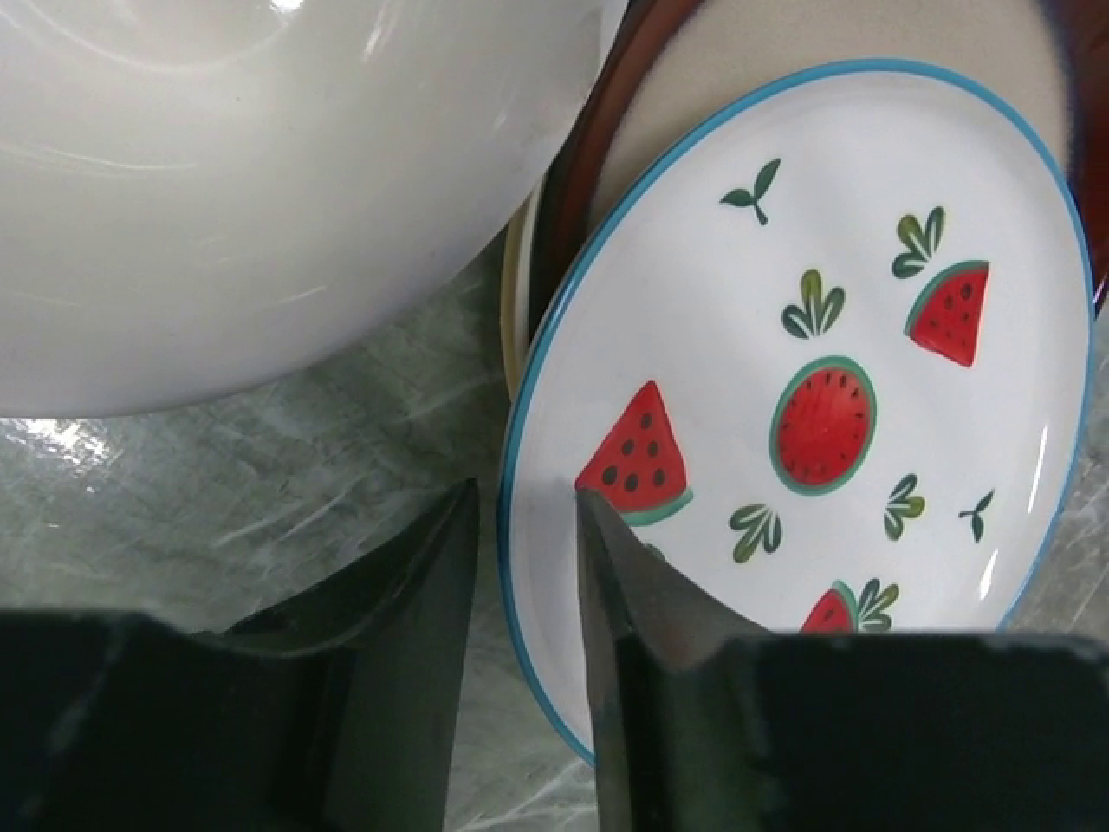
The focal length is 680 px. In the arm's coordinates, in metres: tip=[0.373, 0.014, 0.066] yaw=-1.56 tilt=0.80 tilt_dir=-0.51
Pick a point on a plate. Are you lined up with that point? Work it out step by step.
Plate: at (810, 356)
Spot straight below the gripper: (515, 494)
Error right in the image ≈ 0.090 m
Error up in the image ≈ 0.027 m
Image right, in the arm's axes = (cos(yaw), sin(yaw)) = (cos(-1.56), sin(-1.56)) = (0.011, -1.000)
Image up, in the arm's axes = (-sin(yaw), cos(yaw)) = (1.000, 0.011)
Move = error right × image right + error up × image up = 0.090 × (0.011, -1.000) + 0.027 × (1.000, 0.011) = (0.028, -0.090) m
Goal = tip + move = (0.373, 0.014) + (0.028, -0.090) = (0.401, -0.076) m
Length of the move = √(0.028² + (-0.090)²) = 0.094 m
Lined up (within 0.02 m)? 0.094 ≥ 0.02, so no
